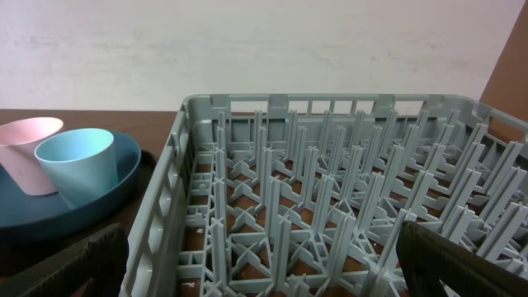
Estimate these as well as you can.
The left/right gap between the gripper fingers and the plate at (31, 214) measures 10.9 in left.
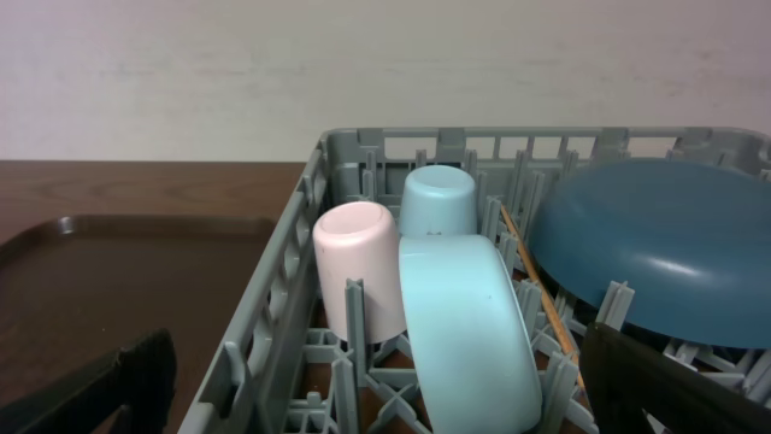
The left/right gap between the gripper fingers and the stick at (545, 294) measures 4.7 in right.
